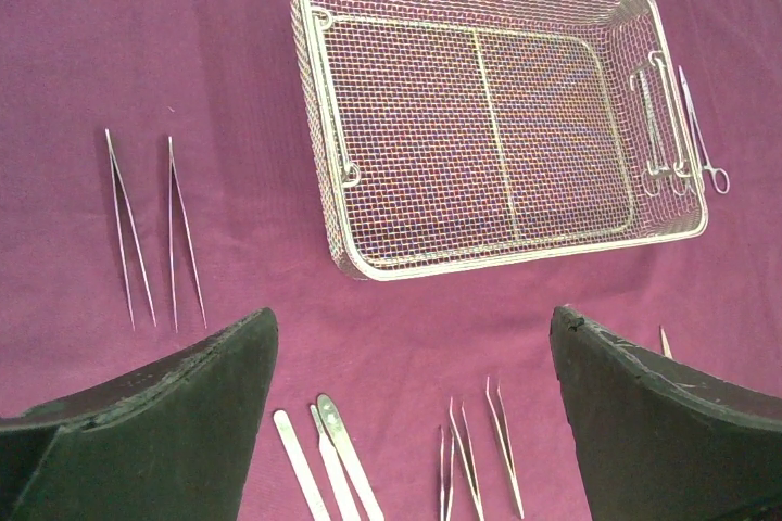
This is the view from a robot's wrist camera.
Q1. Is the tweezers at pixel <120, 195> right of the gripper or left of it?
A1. The answer is left.

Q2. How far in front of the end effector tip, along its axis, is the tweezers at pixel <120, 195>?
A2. Roughly 147 mm ahead of the tips.

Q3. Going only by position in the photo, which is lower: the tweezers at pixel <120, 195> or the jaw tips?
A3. The jaw tips are lower in the photo.

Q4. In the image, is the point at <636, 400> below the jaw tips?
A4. Yes.

